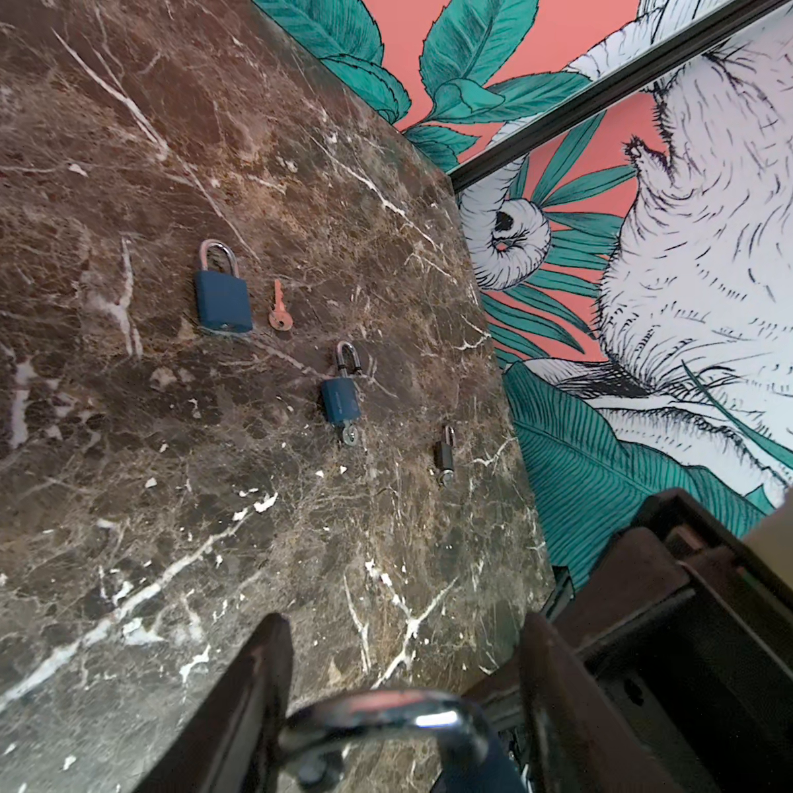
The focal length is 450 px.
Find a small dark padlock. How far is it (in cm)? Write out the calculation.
Position in the image: (223, 290)
Edges: (196, 290), (246, 283)
Apparent span = sqrt((246 - 196)**2 + (290 - 283)**2) = 50 px
True span ~ 3.5 cm
Distance from the camera = focal length * true span / apparent span = 450 * 3.5 / 50 = 31.5 cm
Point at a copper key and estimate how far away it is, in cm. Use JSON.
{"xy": [280, 320], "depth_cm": 36.0}
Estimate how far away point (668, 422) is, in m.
0.721
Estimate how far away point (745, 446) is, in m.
0.668
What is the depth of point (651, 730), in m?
0.147
